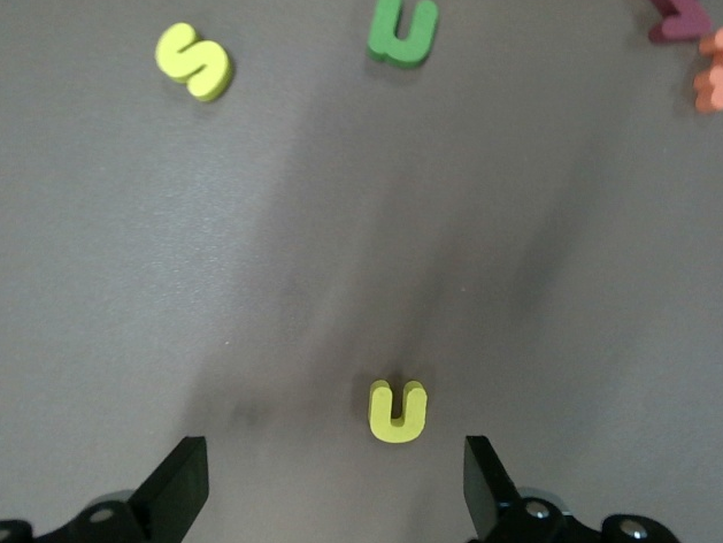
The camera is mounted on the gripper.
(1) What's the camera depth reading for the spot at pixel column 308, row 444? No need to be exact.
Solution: I'd estimate 18 centimetres.
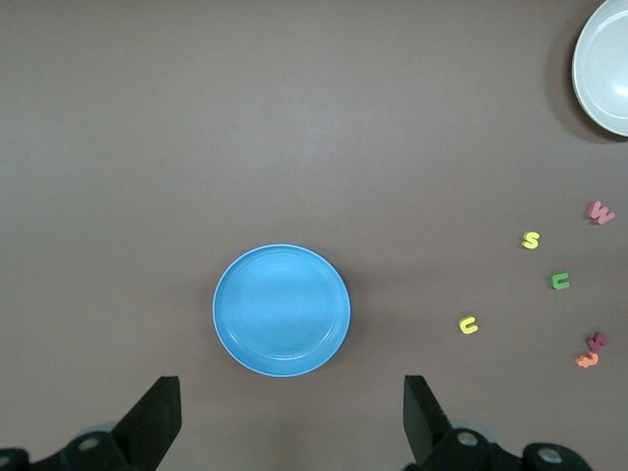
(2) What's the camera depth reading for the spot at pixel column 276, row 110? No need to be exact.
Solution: I'd estimate 53 centimetres.
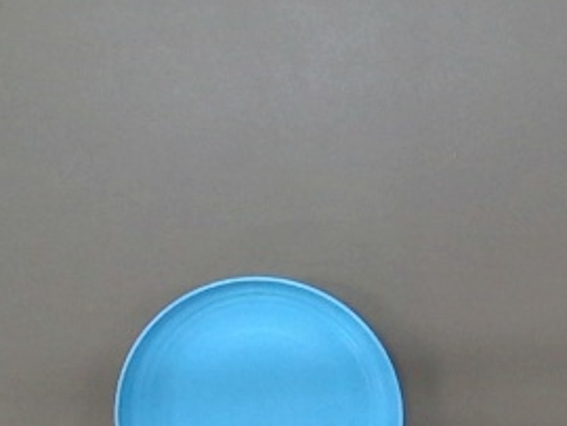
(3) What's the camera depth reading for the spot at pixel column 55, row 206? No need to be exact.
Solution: I'd estimate 57 centimetres.
